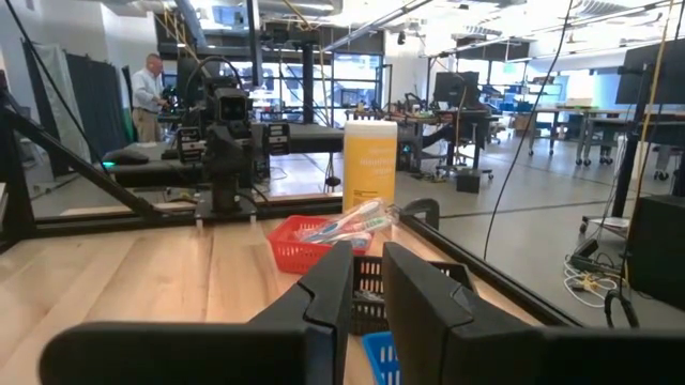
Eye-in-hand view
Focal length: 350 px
Guess how far the spot at pixel 566,360 is from the lens. Use feet. Reply in plain English. Answer: Roughly 0.1 ft.
In three-dimensional space, how far apart are the spot at pixel 198,227 and the spot at pixel 128,240? Use feet. Reply in plain English. Answer: 0.4 ft or so.
Is the spot at pixel 128,240 less than 1.3 ft out from the lens? Answer yes or no. Answer: no
